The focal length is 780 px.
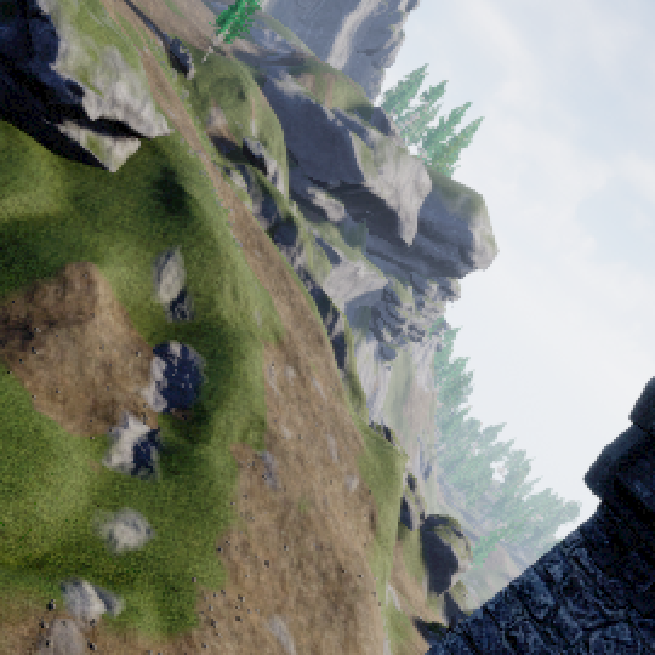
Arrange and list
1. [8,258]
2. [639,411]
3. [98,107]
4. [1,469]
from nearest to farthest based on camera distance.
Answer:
1. [639,411]
2. [1,469]
3. [8,258]
4. [98,107]

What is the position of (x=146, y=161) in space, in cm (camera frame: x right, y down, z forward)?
(-1168, -1025, 4991)

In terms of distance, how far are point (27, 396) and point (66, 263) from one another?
9.61 meters

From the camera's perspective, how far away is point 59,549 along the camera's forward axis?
88.4 feet

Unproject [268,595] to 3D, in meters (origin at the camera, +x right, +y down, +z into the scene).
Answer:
(-2.69, 11.86, 32.84)

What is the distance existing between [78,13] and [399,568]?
45519 mm

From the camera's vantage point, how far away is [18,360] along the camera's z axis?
3326cm

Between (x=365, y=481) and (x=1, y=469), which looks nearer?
(x=1, y=469)

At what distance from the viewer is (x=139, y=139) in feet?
169

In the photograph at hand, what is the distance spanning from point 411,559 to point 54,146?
43.6m

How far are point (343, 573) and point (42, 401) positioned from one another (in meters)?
16.8

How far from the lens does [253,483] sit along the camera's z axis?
123 ft

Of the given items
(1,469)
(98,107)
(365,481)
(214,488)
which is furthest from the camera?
(365,481)

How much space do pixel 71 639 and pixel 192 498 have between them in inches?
454

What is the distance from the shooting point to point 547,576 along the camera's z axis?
1411 centimetres

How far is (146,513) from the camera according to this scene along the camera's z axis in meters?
31.4

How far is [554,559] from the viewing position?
1422cm

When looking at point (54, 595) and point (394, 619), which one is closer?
point (54, 595)

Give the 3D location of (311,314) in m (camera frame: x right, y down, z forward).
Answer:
(-1.46, -0.70, 58.04)

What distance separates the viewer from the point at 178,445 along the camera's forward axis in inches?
1419

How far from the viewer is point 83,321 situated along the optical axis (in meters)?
37.5

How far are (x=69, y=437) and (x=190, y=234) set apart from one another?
18253 millimetres

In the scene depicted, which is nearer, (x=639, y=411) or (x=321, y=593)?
(x=639, y=411)
